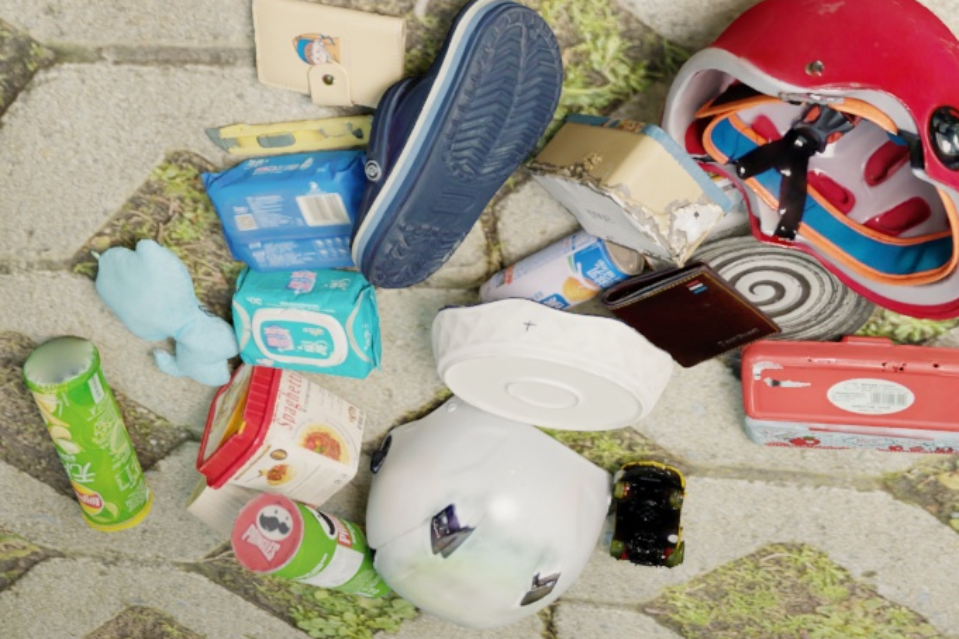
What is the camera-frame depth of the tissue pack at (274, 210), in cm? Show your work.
Edge pixels: (202, 182), (365, 182)
Actual size across the view ≈ 13.3 cm
Size in the image = 365 - 202 = 163 px
Focal length ≈ 1290 px
Distance = focal length * actual size / size in the image = 1290 * 13.3 / 163 = 105.3 cm
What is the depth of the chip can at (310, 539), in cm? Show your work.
Edge pixels: (233, 550), (387, 585)
Actual size across the view ≈ 15.2 cm
Size in the image = sqrt((387 - 233)^2 + (585 - 550)^2) = 158 px
Distance = focal length * actual size / size in the image = 1290 * 15.2 / 158 = 124.1 cm
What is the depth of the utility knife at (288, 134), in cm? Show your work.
Edge pixels: (213, 142), (370, 131)
Actual size across the view ≈ 12.6 cm
Size in the image = sqrt((370 - 213)^2 + (142 - 131)^2) = 157 px
Distance = focal length * actual size / size in the image = 1290 * 12.6 / 157 = 103.5 cm
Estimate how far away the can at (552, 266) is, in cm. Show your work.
Edge pixels: (480, 298), (644, 259)
Actual size across the view ≈ 13.8 cm
Size in the image = sqrt((644 - 480)^2 + (298 - 259)^2) = 169 px
Distance = focal length * actual size / size in the image = 1290 * 13.8 / 169 = 105.3 cm
